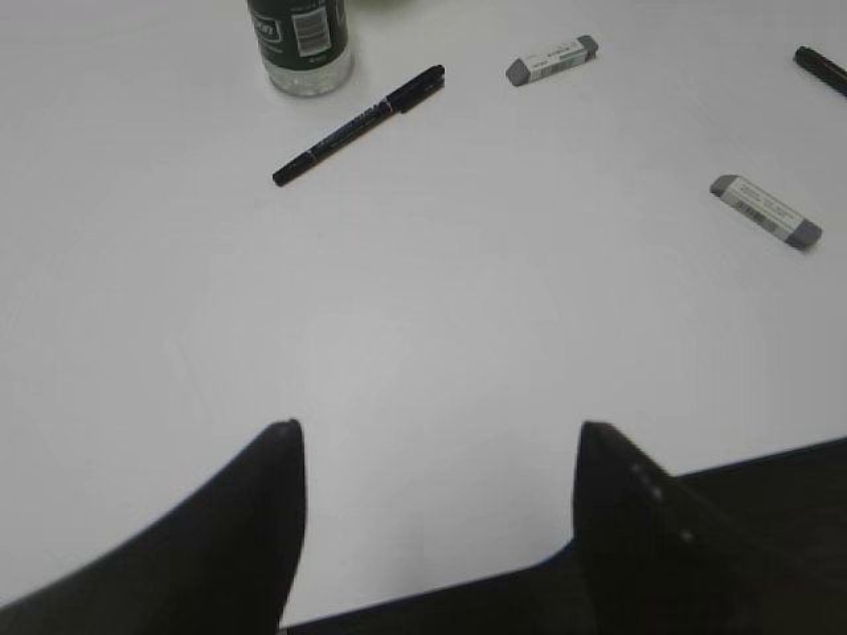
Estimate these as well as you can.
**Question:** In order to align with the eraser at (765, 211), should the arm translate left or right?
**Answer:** right

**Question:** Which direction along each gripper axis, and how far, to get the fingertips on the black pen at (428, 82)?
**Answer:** left 0.3 centimeters; up 4.7 centimeters; forward 36.2 centimeters

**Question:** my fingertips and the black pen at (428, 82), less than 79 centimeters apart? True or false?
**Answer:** true

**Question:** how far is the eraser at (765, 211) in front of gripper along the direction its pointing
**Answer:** 28.4 centimeters

